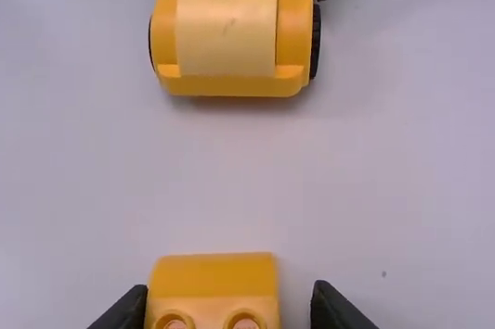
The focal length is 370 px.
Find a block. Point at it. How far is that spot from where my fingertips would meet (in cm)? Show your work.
Where the fingertips would meet: at (232, 304), depth ≈ 9.5 cm
Block: at (212, 276), depth ≈ 9.1 cm
Ahead = object depth − fingertip depth = 9.1 − 9.5 = -0.4 cm
Right of the fingertips ≈ -0.5 cm
Down from the fingertips ≈ -0.8 cm
Distance = √(ahead² + right² + down²) = √((-0.4)² + (-0.5)² + (-0.8)²) = 1.0 cm
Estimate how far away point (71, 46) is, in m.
0.17
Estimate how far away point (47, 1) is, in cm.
19.6
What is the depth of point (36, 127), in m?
0.15
